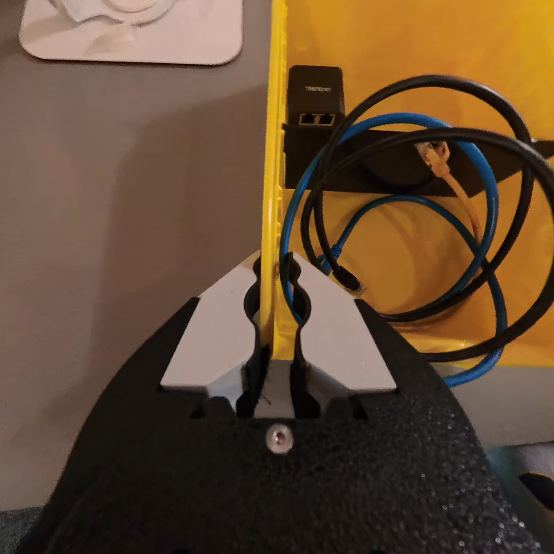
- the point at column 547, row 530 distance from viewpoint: 0.179 m
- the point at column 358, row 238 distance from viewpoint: 0.220 m
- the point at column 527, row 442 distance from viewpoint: 0.197 m
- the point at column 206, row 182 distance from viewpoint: 0.227 m
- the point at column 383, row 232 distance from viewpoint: 0.222 m
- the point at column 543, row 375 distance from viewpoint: 0.206 m
